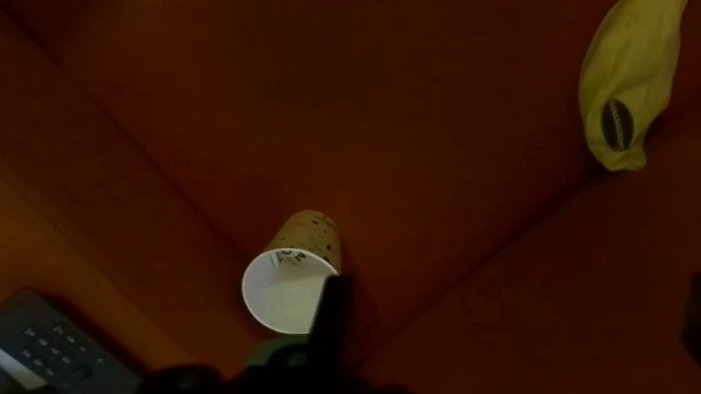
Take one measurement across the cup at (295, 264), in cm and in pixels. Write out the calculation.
Actual size ≈ 12.2 cm
Edges: (265, 325), (322, 213)
Apparent size = √((322 − 265)² + (325 − 213)²) = 126 px
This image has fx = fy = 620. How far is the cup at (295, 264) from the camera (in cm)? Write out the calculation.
Distance = focal length × actual size / apparent size = 620 × 12.2 / 126 = 60.0 cm
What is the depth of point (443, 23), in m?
0.582
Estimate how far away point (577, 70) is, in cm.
61.4
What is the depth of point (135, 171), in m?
0.550
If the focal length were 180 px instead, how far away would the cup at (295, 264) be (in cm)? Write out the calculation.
Distance = focal length × actual size / apparent size = 180 × 12.2 / 126 = 17.4 cm
